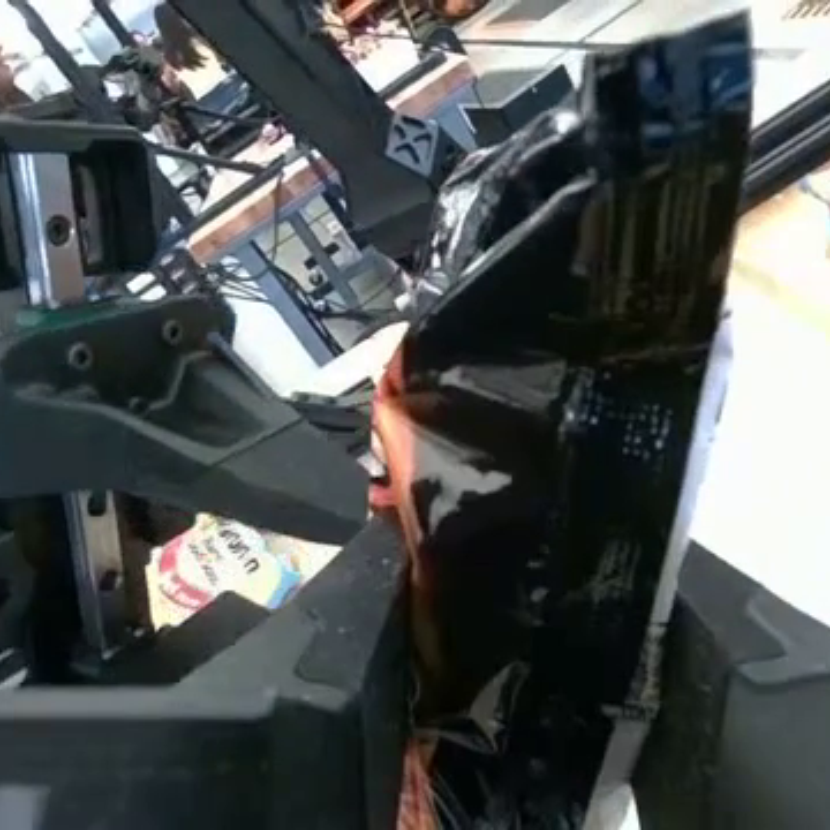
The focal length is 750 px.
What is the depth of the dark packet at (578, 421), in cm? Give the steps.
Real size ≈ 3.4 cm
Endpoints: (375, 401), (708, 435)
Apparent size = √((708 − 375)² + (435 − 401)²) = 335 px
Distance = focal length × real size ÷ apparent size = 750 × 3.4 ÷ 335 = 7.6 cm
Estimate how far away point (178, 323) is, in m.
0.162
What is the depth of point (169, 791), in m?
0.037
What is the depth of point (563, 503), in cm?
7.3
